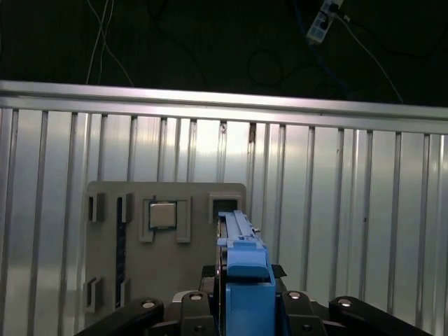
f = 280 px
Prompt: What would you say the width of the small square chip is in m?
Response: 0.032 metres

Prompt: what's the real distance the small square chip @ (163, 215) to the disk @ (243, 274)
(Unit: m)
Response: 0.247 metres

